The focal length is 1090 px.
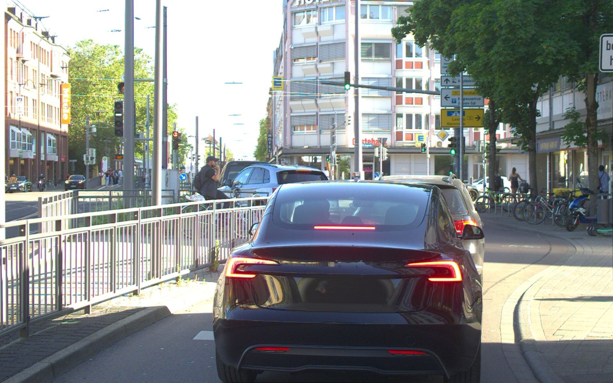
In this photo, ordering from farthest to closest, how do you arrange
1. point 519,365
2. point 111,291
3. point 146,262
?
point 146,262
point 111,291
point 519,365

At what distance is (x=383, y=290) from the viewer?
6770 mm

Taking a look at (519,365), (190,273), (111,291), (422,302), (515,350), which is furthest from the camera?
(190,273)

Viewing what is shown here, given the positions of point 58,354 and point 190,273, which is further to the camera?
point 190,273

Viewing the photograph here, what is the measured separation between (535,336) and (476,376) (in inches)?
119

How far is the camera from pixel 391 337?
6.82 meters

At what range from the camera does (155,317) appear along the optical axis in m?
10.5

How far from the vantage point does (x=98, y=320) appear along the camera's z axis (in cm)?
1004

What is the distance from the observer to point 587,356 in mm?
9050

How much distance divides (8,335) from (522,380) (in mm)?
3902

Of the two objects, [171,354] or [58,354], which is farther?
[171,354]

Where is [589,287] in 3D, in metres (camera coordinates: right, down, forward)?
(3.77, 1.31, 14.46)

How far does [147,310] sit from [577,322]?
14.2 ft

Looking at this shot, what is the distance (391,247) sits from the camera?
691cm

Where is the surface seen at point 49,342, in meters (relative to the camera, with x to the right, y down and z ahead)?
(-2.06, 1.25, 8.86)

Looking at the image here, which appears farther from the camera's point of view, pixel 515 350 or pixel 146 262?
pixel 146 262

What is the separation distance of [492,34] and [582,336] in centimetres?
1954

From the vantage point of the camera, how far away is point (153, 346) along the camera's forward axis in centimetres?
943

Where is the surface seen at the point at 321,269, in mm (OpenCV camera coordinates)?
(108, 515, 6894)

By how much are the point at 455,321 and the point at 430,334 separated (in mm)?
196

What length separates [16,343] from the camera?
28.9 ft

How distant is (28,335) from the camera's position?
8.92 metres

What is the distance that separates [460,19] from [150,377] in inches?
1207
